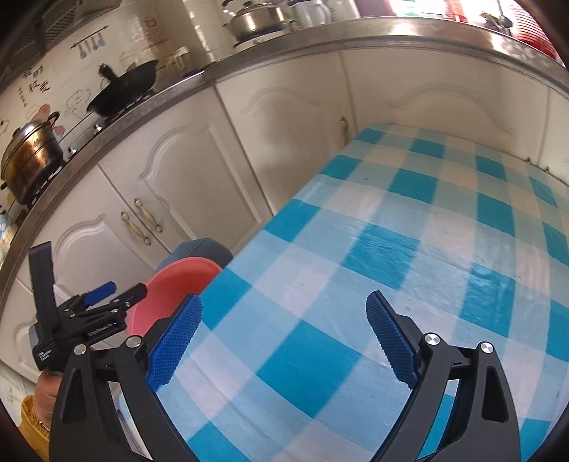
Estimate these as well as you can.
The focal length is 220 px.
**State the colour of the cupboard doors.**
White or cream

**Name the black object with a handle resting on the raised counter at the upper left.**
A frying pan

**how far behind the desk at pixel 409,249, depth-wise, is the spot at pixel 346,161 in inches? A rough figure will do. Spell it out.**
Five inches

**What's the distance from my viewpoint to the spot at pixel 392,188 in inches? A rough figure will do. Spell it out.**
Nine inches

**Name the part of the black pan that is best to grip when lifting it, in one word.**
Handle

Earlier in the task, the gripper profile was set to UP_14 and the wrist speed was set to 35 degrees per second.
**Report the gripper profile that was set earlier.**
The gripper profile was set to UP_14.

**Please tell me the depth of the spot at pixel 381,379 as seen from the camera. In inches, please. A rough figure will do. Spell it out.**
Four inches

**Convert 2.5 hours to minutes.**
2.5 hours is 150 minutes.

